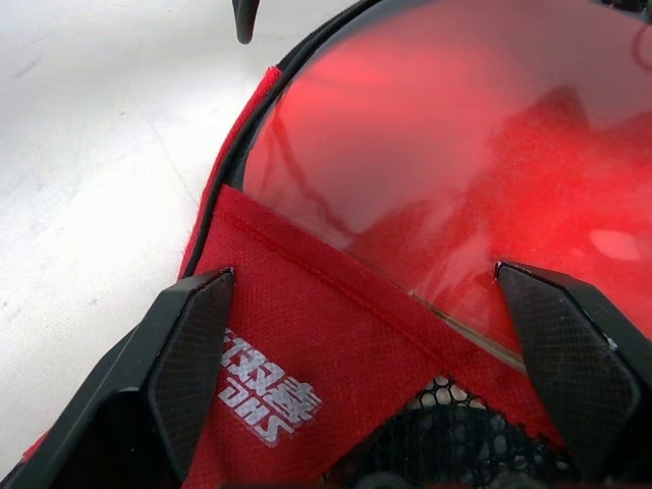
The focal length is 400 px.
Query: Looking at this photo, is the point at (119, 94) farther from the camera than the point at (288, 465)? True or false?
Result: true
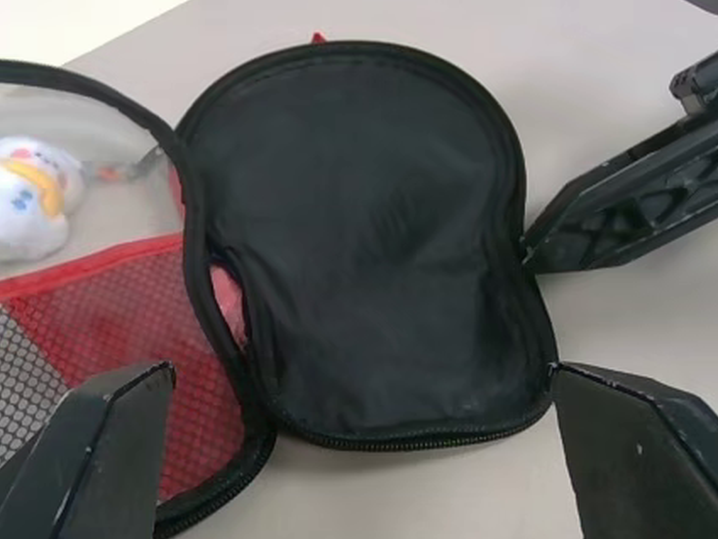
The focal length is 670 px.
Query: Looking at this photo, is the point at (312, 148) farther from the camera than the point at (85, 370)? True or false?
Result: true
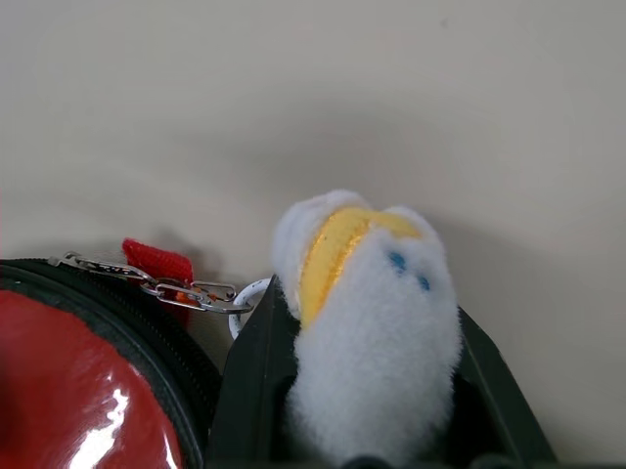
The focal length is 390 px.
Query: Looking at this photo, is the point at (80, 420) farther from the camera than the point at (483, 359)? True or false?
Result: true
